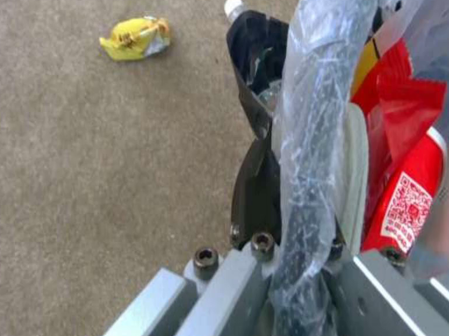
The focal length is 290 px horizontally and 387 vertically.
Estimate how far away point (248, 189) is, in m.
0.12
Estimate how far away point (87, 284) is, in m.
0.33
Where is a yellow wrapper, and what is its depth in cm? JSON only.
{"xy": [136, 38], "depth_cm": 40.9}
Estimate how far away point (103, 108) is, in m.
0.40
